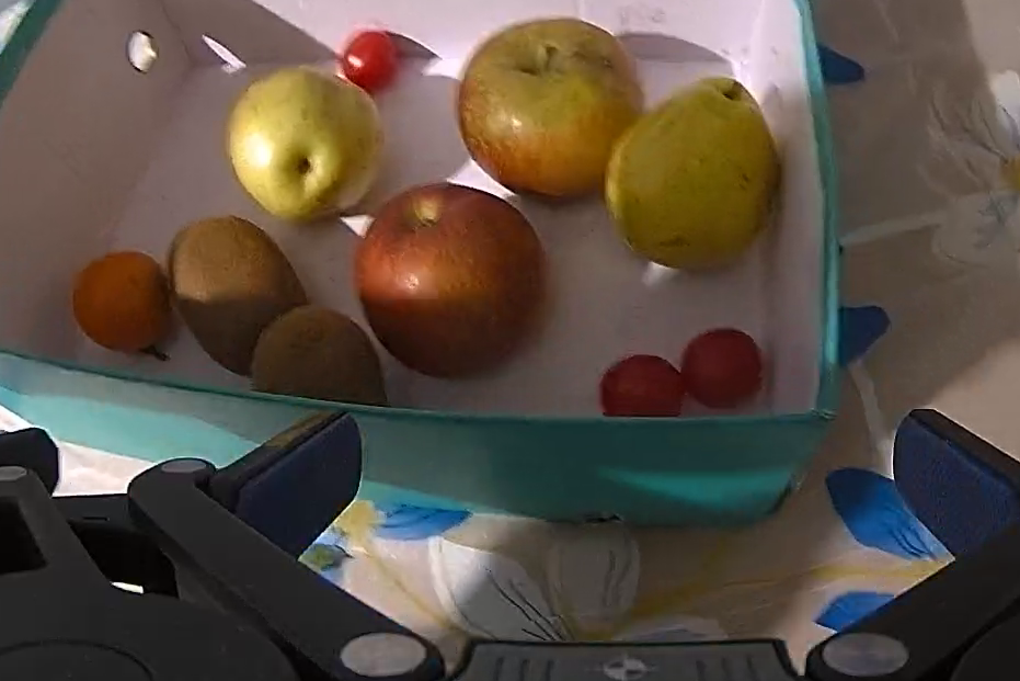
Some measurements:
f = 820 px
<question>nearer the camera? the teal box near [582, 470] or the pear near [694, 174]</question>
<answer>teal box</answer>
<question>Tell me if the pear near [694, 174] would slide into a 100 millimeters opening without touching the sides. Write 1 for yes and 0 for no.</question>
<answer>1</answer>
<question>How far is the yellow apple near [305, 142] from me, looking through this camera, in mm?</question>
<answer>283</answer>
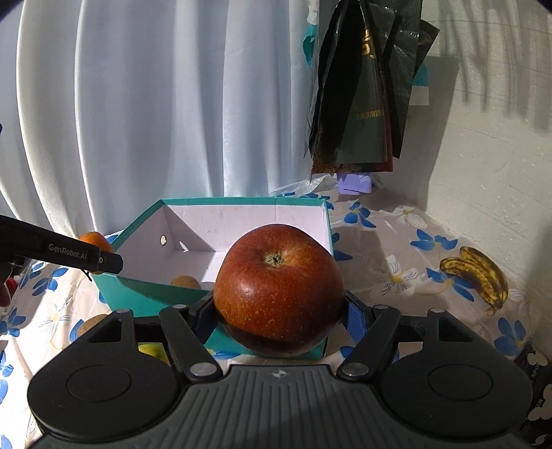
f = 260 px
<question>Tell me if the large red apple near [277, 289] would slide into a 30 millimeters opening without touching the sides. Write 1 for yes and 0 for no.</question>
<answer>0</answer>
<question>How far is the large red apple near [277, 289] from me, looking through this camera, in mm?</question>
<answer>98</answer>
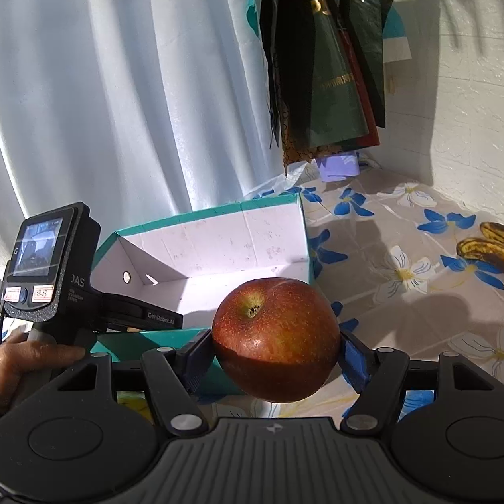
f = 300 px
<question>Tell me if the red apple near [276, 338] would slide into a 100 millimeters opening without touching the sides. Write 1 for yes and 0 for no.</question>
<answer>1</answer>
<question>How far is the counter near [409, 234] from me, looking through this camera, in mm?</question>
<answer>427</answer>
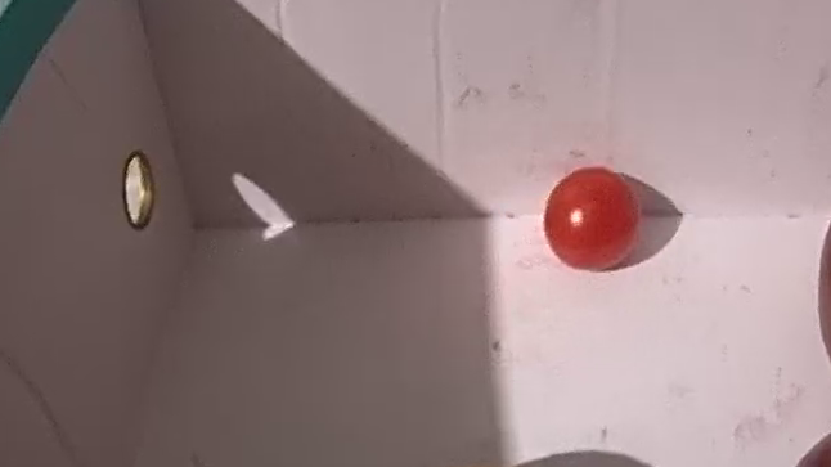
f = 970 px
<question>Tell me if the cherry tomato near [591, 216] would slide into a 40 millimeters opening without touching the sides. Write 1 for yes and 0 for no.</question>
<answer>1</answer>
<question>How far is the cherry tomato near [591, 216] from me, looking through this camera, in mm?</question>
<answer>254</answer>
